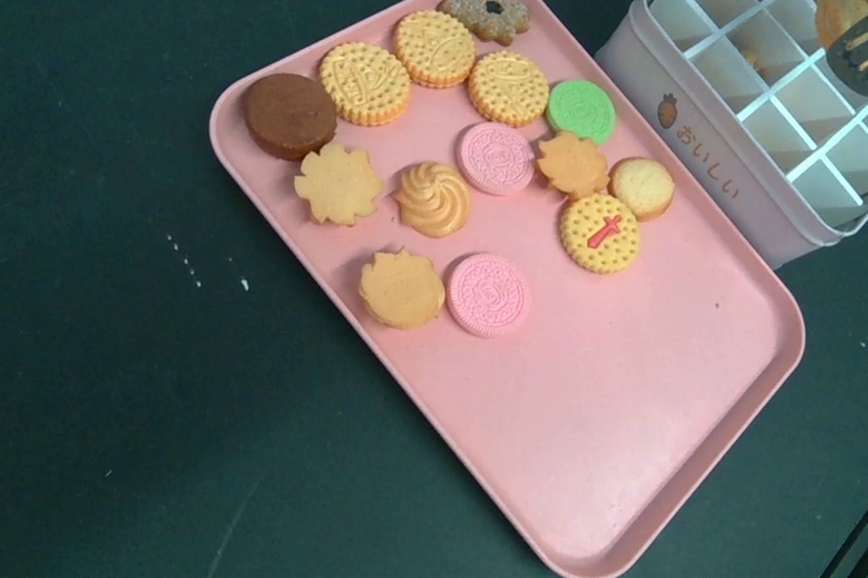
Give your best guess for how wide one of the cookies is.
0.044 metres
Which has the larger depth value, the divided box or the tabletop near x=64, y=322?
the divided box
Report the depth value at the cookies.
0.313 metres
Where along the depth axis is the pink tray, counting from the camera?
0.298 metres
